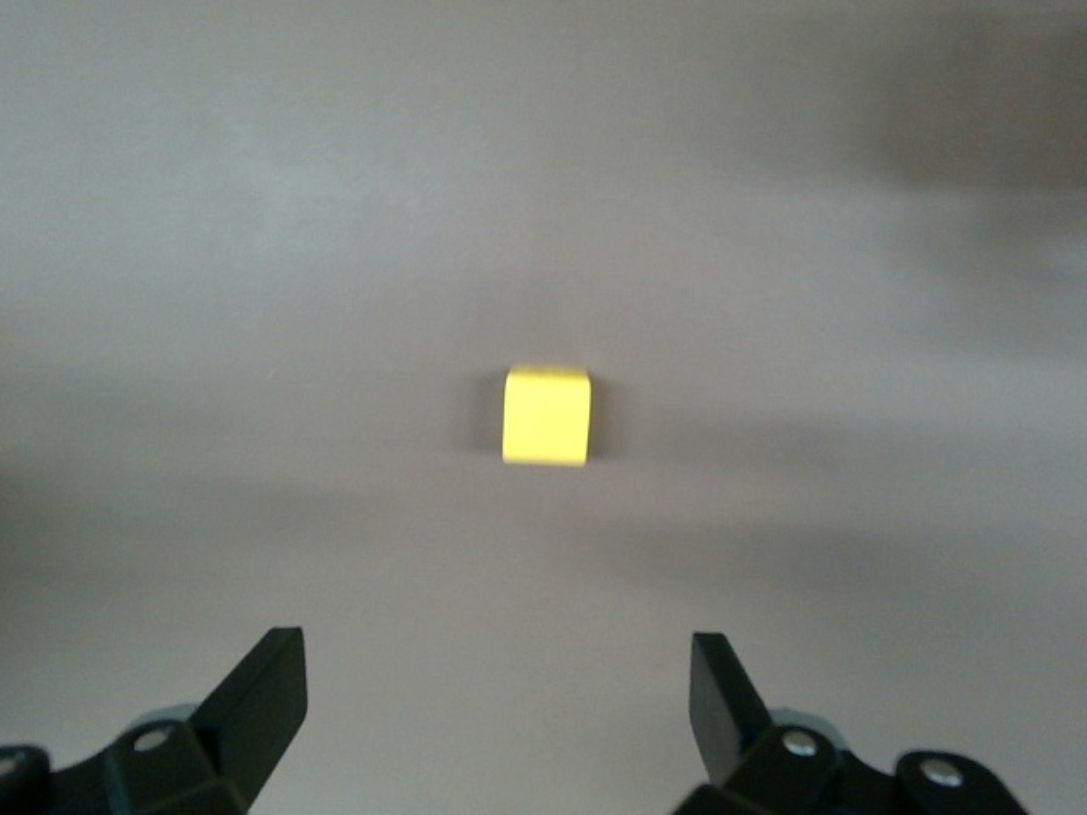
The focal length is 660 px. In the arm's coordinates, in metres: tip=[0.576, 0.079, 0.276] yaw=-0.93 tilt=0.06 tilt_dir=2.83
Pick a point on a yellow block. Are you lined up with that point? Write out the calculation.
Yellow block: at (546, 423)
Where the gripper would land: (545, 453)
Error right in the image ≈ 0.001 m
Error up in the image ≈ 0.018 m
Image right, in the arm's axes = (cos(yaw), sin(yaw)) = (cos(-0.93), sin(-0.93)) = (0.598, -0.802)
Image up, in the arm's axes = (-sin(yaw), cos(yaw)) = (0.802, 0.598)
Move = error right × image right + error up × image up = 0.001 × (0.598, -0.802) + 0.018 × (0.802, 0.598) = (0.015, 0.010) m
Goal = tip + move = (0.576, 0.079) + (0.015, 0.010) = (0.591, 0.089) m
Distance to move = √(0.015² + 0.010²) = 0.018 m
Lined up (within 0.02 m)? 0.018 < 0.02, so yes
